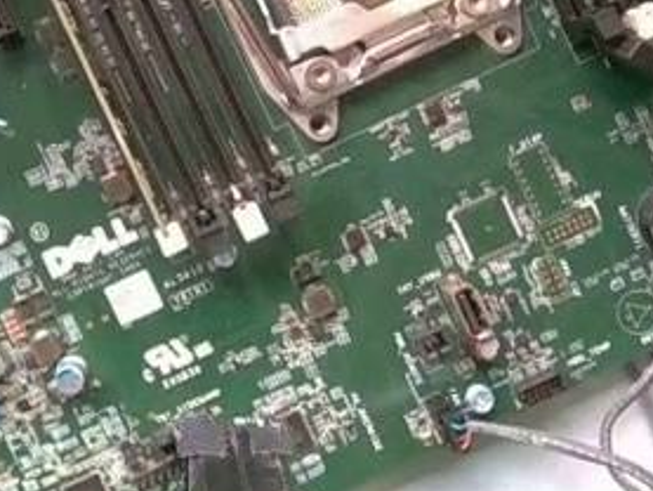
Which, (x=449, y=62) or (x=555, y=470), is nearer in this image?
(x=449, y=62)

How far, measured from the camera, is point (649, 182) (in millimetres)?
276

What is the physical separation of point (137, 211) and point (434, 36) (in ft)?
0.310

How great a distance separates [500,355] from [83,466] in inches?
4.78

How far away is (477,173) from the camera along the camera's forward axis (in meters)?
0.268

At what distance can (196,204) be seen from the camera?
0.829 feet

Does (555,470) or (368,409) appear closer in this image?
(368,409)

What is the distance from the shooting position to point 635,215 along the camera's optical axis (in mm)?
276

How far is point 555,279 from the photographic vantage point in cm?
27.5

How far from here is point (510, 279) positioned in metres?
0.273

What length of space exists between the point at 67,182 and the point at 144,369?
0.186ft

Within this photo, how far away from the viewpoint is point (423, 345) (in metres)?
0.265

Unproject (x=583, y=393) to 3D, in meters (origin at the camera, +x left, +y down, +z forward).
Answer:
(-0.072, 0.041, 0.285)

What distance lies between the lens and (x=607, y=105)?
27.1 centimetres

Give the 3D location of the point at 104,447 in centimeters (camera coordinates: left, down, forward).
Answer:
(6.3, 5.7, 26.1)

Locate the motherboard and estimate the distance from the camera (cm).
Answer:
(366, 215), 26.5 cm

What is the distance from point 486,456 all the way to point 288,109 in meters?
0.121

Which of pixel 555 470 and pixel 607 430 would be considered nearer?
pixel 607 430
